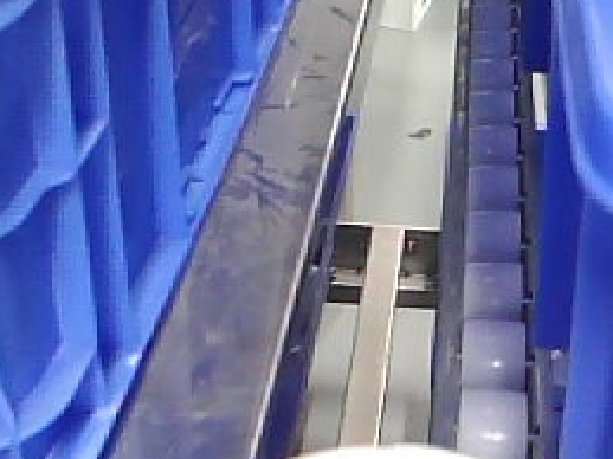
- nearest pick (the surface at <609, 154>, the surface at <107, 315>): surface at <609, 154>
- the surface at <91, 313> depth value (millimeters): 312
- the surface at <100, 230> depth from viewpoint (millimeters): 320
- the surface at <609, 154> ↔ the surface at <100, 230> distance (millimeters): 184
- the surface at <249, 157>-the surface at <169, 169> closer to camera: surface at <169, 169>
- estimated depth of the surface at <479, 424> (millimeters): 355
